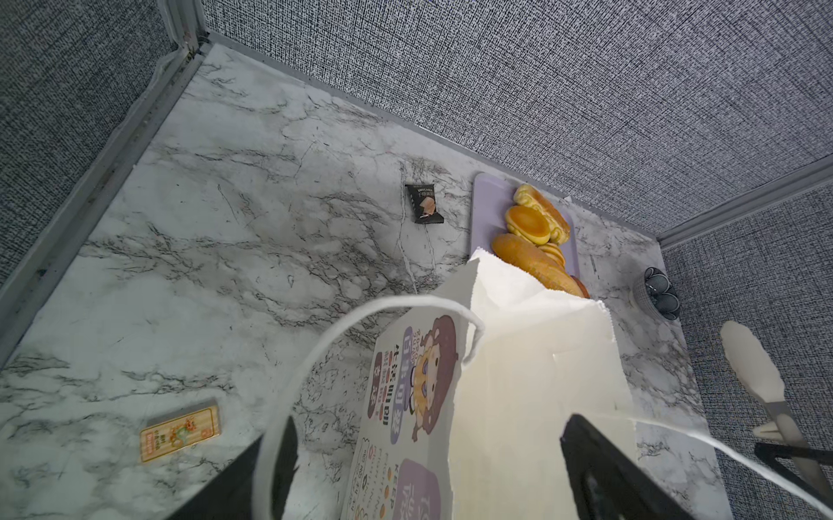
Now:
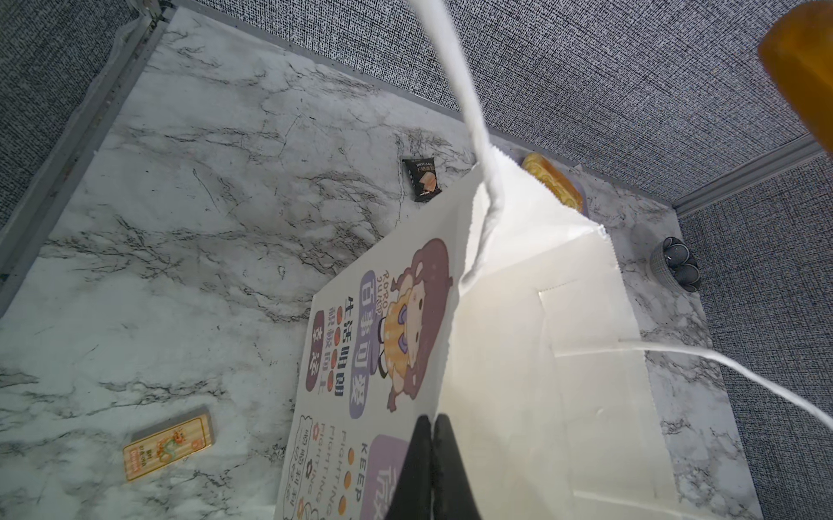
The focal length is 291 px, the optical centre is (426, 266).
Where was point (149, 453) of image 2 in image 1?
[162, 437]
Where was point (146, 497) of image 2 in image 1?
[156, 479]
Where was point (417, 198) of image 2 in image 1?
[417, 219]
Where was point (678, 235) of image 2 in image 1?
[661, 266]
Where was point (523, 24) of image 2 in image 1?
[517, 73]
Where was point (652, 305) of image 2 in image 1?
[634, 330]
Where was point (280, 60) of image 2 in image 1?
[300, 92]
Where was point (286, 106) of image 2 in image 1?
[304, 132]
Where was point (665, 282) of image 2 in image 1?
[646, 310]
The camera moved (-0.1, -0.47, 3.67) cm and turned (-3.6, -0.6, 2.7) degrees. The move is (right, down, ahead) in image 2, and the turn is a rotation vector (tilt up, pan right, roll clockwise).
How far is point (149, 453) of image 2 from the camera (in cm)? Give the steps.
Same point in image 1: (162, 437)
Lens distortion: small, but non-square pixels can throw off triangulation
Depth by eye ≈ 25.1 cm
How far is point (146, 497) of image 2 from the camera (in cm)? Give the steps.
Same point in image 1: (156, 479)
Lens distortion: small, but non-square pixels can throw off triangulation
Depth by eye ≈ 25.2 cm
